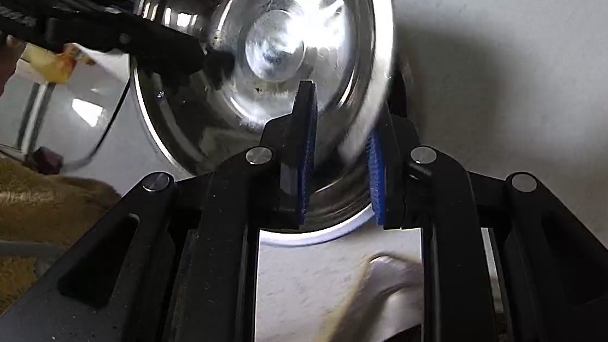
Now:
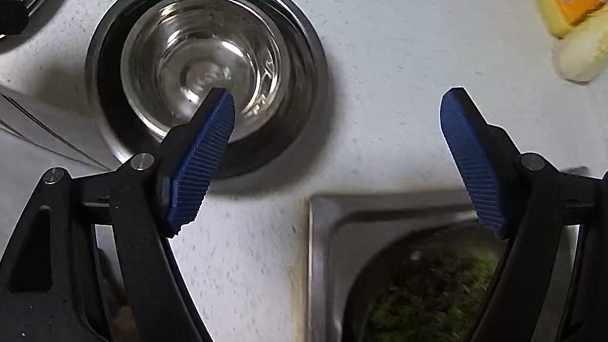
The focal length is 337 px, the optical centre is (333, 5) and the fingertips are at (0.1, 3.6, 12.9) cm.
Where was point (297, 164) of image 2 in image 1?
[376, 218]
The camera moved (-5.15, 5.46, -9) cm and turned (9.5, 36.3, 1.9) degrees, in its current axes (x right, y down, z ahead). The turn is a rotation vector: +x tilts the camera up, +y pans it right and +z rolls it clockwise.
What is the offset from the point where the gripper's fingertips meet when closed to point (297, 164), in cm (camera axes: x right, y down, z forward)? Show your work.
In image 1: (376, 218)
Lens distortion: too large to triangulate
Depth ~ 24.3 cm
Right of the camera ~ -2.8 cm
Down from the camera ~ 12.5 cm
Offset = (right, down, depth) - fingertips = (-2.8, 12.5, 24.3) - (0.1, 3.6, 12.9) = (-2.9, 8.9, 11.4) cm
Between the fingers? no
